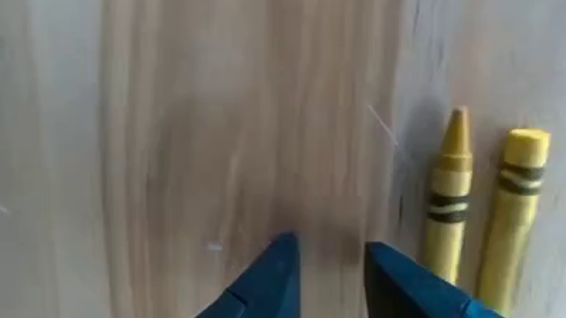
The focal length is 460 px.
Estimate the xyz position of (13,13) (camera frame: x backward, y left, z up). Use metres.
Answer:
(-0.089, 0.051, 0.027)

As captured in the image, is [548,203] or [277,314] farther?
[548,203]

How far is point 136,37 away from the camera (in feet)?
0.297

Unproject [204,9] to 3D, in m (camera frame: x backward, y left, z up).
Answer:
(-0.090, 0.015, 0.028)

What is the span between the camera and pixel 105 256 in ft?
0.338

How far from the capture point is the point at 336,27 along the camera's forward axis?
0.091m

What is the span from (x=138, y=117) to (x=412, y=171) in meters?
0.059

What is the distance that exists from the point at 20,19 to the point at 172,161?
3.9 cm

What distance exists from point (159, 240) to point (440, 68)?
7.1cm

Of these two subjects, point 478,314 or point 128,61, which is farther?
point 128,61

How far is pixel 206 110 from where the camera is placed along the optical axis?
0.095 meters

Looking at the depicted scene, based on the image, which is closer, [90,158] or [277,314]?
[277,314]

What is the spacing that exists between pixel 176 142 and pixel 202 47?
20 millimetres

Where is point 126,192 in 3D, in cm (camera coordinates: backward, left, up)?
(-9.9, 3.3, -0.7)

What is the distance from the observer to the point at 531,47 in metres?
0.093

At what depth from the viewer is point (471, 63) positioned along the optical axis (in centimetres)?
9.4

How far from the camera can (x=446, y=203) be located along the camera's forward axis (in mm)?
100

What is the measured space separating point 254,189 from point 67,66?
0.044 m

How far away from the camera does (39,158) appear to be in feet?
0.316

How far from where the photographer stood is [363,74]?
94 millimetres

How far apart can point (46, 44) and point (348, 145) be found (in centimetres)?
6.3
